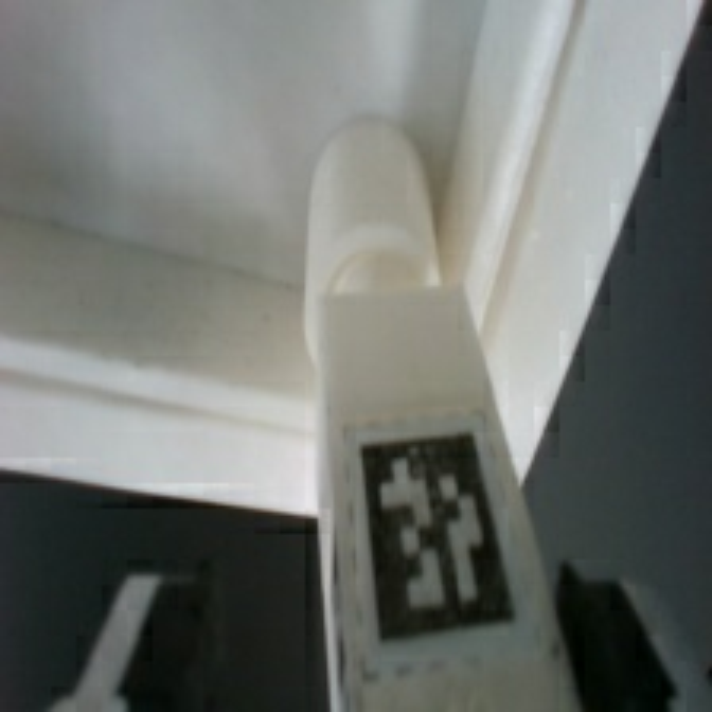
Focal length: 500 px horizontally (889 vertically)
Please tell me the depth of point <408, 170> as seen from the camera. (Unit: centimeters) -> 12.2 cm.
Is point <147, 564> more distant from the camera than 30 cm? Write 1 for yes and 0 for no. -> 0
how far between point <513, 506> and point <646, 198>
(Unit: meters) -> 0.089 m.
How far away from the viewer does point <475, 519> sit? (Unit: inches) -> 3.3 in.
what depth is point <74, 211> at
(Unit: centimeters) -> 13.8 cm.
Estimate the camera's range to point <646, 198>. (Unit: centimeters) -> 14.2 cm.
